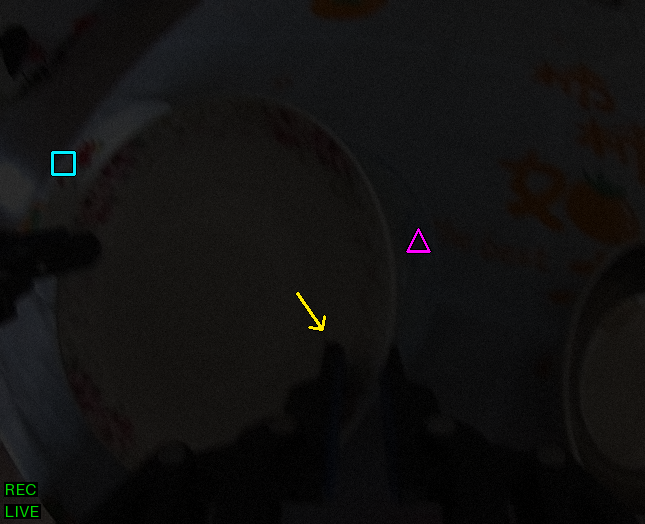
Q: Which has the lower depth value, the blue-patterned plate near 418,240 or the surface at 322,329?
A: the surface at 322,329
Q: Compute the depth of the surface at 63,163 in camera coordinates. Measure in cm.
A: around 36.0 centimeters
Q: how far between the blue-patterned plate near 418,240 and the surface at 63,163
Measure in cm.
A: around 43.9 centimeters
